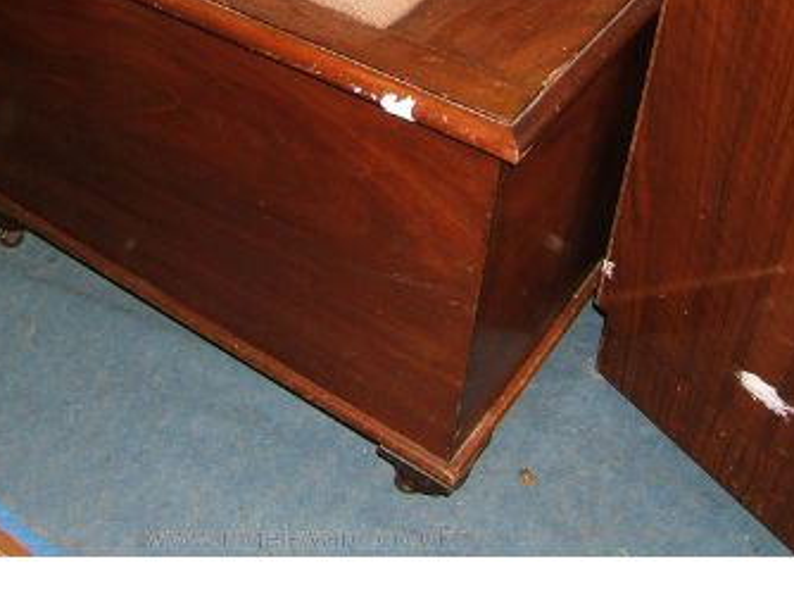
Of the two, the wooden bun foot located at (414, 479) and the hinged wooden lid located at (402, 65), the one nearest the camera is the hinged wooden lid.
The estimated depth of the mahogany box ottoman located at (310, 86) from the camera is 126 centimetres.
